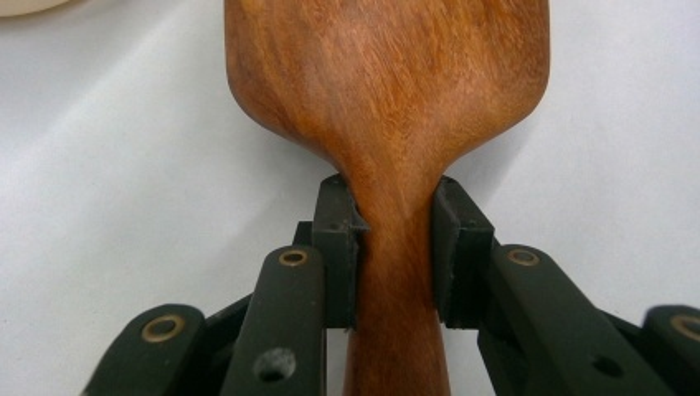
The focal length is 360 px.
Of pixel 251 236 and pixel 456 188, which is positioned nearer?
pixel 456 188

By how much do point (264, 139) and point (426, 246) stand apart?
0.07 meters

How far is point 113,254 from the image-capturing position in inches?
4.34

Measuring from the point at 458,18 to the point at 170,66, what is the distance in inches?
4.05

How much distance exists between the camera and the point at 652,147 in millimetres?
122

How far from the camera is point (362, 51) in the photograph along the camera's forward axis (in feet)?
0.24

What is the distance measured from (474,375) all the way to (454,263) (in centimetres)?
5.0

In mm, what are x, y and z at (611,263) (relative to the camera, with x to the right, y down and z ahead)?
(82, 20, 112)

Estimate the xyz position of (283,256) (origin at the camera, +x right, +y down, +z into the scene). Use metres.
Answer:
(-0.013, 0.011, 0.071)

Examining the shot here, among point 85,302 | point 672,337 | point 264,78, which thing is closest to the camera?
point 672,337

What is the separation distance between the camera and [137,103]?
123mm

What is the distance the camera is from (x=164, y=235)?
0.11 metres

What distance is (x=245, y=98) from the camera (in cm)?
7.8

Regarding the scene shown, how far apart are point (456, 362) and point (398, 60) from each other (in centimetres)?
8.2

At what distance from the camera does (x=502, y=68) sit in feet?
0.24

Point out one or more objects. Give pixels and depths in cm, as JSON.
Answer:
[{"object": "wooden hairbrush", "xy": [388, 91], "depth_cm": 7.2}]

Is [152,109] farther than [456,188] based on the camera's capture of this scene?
Yes

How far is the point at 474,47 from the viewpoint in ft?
0.23
